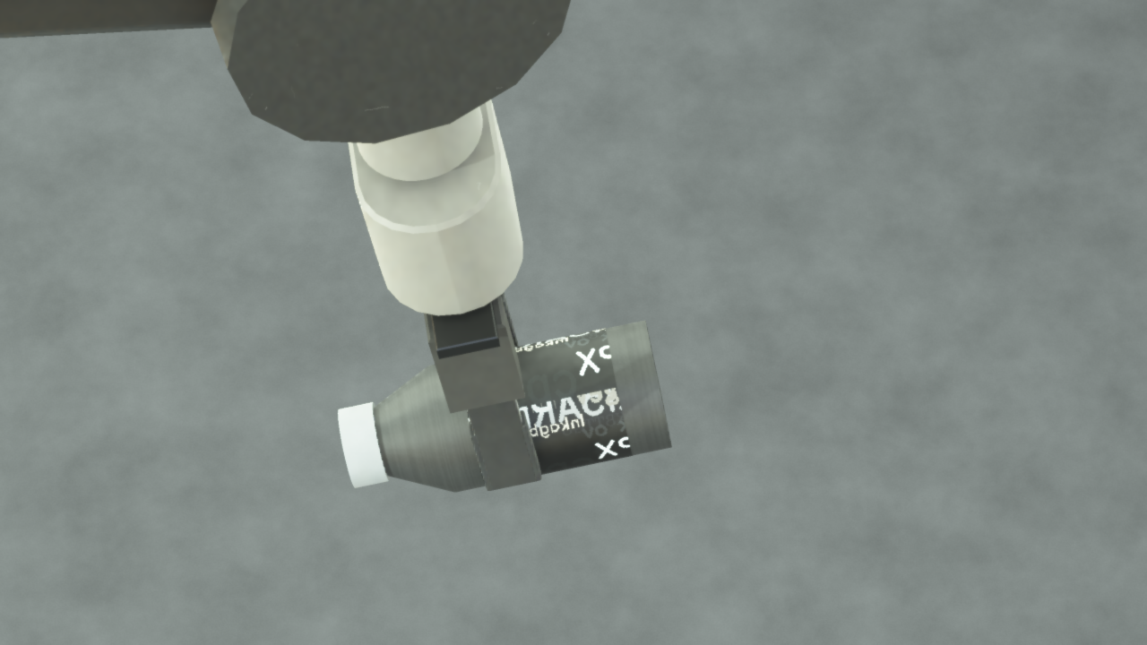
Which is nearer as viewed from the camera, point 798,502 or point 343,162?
point 798,502

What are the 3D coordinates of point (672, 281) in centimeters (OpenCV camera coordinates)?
(7.3, -3.0, 263.6)

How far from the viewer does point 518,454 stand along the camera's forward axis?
1301 mm

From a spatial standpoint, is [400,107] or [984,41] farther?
[984,41]

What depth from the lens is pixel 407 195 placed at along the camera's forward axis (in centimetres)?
118.2

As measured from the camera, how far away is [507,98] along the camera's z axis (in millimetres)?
2738

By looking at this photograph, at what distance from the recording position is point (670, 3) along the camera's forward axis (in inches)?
109.93

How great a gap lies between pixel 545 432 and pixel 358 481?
0.073 m

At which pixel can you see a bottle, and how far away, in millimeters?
(561, 405), 1311 millimeters

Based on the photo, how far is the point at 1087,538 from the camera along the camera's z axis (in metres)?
2.506

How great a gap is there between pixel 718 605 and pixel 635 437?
1171 mm

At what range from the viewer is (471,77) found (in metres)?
1.092

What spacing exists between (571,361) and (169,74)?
4.867 ft

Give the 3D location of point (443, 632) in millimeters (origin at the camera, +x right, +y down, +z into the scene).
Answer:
(-89, 212, 2464)

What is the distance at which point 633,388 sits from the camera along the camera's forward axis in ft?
4.299

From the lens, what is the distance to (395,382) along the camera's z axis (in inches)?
101.79

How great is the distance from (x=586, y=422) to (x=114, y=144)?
57.27 inches

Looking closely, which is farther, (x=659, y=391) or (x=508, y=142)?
(x=508, y=142)
